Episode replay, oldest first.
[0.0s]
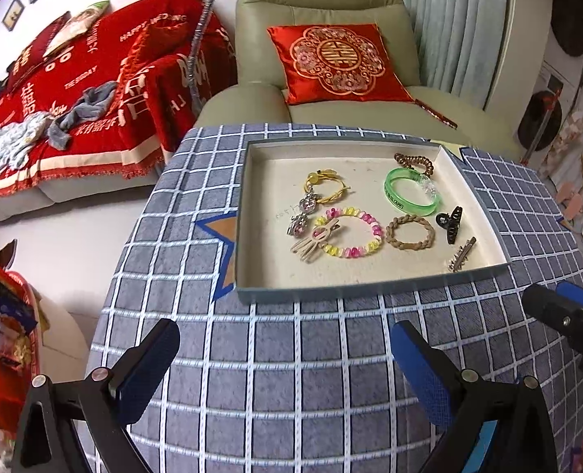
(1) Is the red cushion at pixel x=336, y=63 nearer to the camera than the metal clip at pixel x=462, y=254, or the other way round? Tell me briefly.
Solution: The metal clip sits closer.
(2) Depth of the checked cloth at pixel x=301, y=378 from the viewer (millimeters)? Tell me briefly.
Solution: It's roughly 180 mm from the lens.
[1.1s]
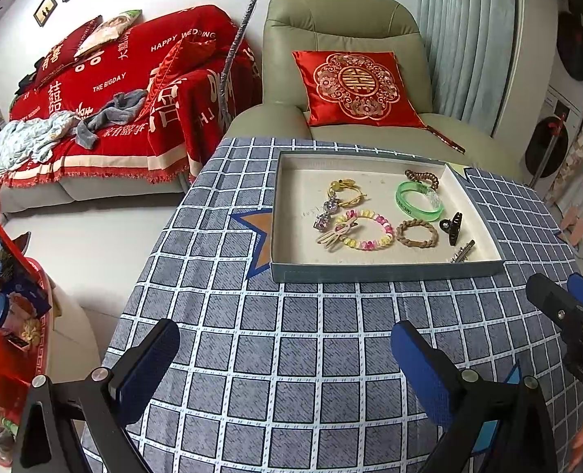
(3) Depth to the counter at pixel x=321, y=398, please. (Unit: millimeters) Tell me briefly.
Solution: Approximately 180 mm.
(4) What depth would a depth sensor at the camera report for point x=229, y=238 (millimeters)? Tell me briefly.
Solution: Roughly 300 mm from the viewpoint.
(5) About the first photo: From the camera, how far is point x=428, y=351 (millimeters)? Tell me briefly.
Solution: Somewhere near 77 mm.
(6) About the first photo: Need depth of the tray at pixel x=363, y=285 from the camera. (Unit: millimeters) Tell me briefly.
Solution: It's about 194 mm away.
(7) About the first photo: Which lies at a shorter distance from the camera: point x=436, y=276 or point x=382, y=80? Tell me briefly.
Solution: That would be point x=436, y=276.
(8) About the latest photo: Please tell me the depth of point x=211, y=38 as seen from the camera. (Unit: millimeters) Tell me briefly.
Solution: Somewhere near 990 mm.
